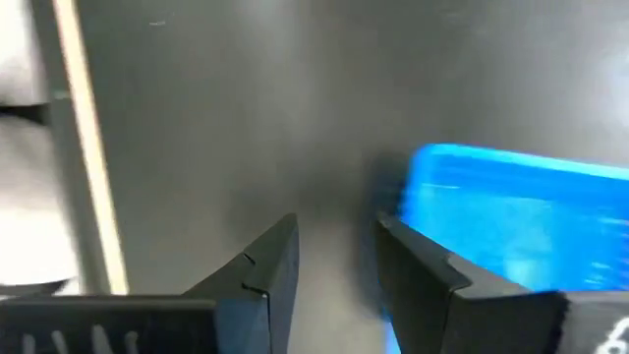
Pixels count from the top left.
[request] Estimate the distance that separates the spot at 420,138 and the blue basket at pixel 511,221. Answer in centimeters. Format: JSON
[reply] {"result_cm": 7.1}
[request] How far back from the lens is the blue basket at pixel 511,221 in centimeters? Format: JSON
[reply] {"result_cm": 18.3}
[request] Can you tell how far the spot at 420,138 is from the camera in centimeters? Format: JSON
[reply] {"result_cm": 18.5}
